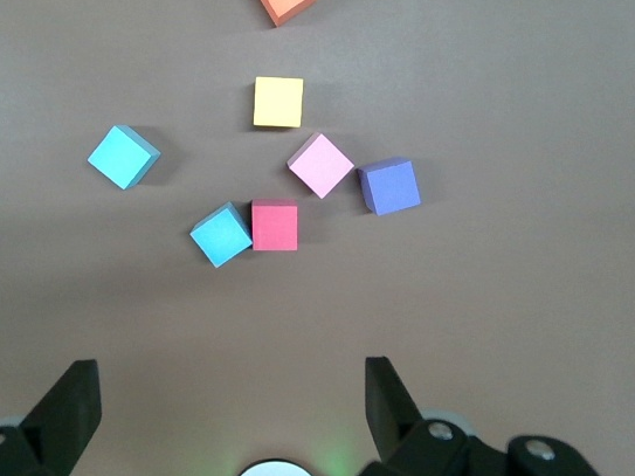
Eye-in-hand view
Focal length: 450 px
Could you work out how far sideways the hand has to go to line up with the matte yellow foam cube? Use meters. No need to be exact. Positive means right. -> 0.03
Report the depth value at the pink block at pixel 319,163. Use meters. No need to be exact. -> 0.58
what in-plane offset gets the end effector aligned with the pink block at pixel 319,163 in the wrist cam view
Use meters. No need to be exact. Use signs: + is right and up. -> (0.09, 0.06)
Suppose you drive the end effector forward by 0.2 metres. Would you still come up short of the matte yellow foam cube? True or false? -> true
